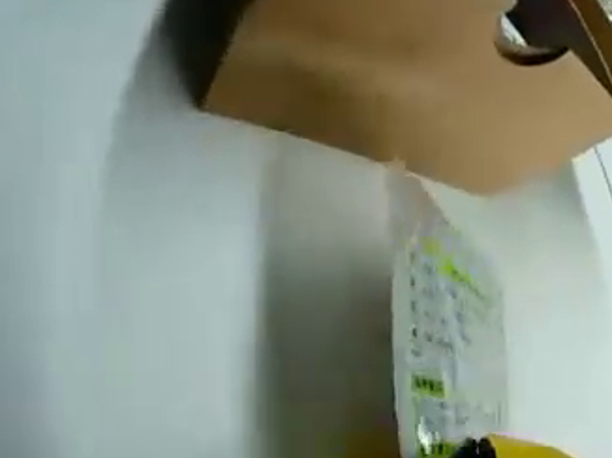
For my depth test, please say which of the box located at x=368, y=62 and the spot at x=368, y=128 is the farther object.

the spot at x=368, y=128

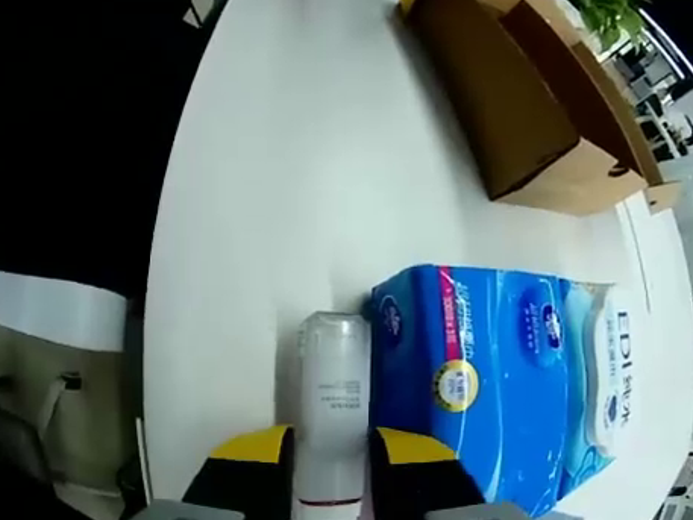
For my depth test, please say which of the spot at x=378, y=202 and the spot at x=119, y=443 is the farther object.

the spot at x=119, y=443

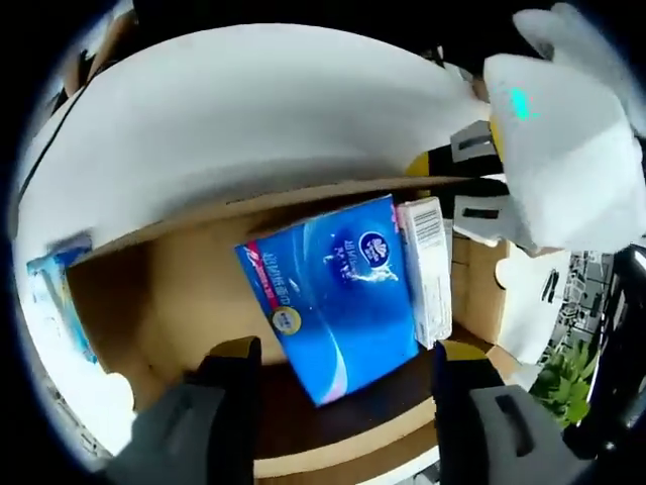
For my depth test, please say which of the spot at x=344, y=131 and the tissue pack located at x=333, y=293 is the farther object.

the spot at x=344, y=131

